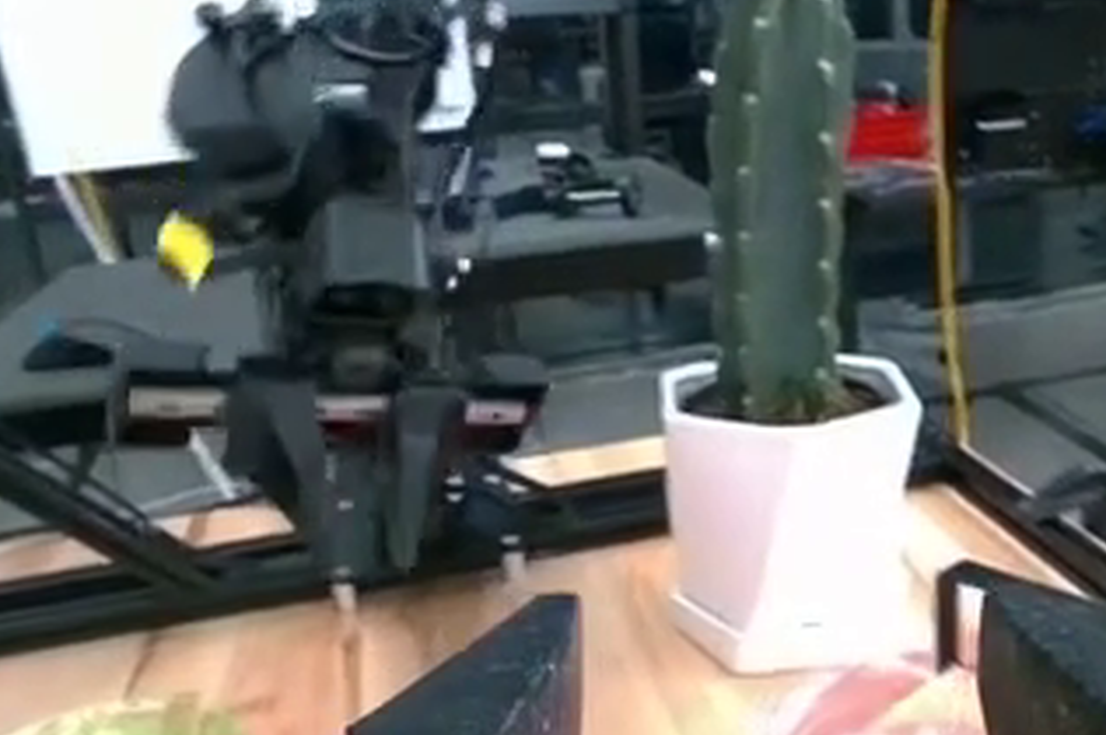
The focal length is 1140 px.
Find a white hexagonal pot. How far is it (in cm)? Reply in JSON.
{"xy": [782, 491], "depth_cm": 56.9}
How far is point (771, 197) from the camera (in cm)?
54.3
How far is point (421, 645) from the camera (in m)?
0.67
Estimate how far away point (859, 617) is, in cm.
61.9
